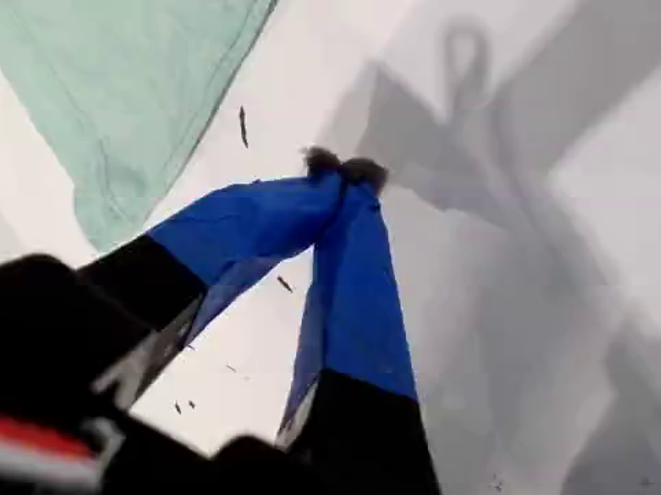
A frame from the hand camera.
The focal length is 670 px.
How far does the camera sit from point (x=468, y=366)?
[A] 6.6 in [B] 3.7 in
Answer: A
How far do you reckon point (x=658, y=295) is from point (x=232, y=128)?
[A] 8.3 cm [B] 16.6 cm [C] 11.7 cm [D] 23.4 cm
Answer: C
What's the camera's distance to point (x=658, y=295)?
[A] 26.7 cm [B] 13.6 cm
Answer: B
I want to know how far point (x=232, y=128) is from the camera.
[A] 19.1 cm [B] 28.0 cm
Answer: A
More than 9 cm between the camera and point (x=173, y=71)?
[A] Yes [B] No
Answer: A
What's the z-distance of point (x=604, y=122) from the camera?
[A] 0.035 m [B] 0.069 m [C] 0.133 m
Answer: C
